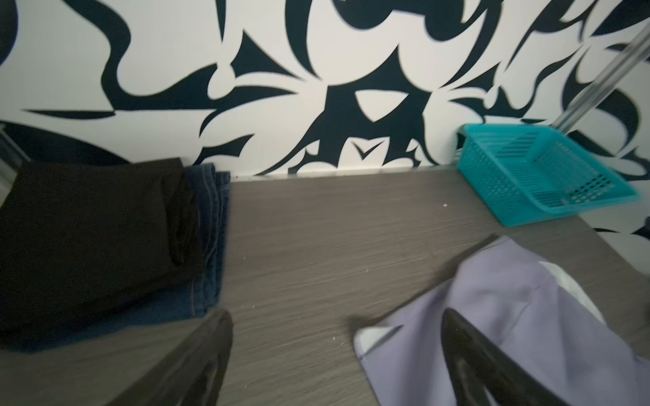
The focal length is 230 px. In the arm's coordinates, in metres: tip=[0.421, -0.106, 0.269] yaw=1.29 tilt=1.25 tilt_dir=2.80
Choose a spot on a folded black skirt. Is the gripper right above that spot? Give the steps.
Folded black skirt: pixel (88, 228)
Going straight down, the gripper lands at: (293, 396)
Offset right in the image ≈ -0.244 m
Offset up in the image ≈ 0.119 m
Image right, in the arm's axes = (cos(yaw), sin(yaw)) = (cos(1.29), sin(1.29)) = (0.277, 0.961)
Image up, in the arm's axes = (-sin(yaw), cos(yaw)) = (-0.961, 0.277)
Move = offset right × image right + offset up × image up = -0.244 × (0.277, 0.961) + 0.119 × (-0.961, 0.277) = (-0.182, -0.202) m
Goal = tip + move = (0.421, -0.106) + (-0.182, -0.202) = (0.239, -0.308) m
Length of the move = √((-0.182)² + (-0.202)²) = 0.272 m
Lined up (within 0.02 m)? 0.272 ≥ 0.02, so no
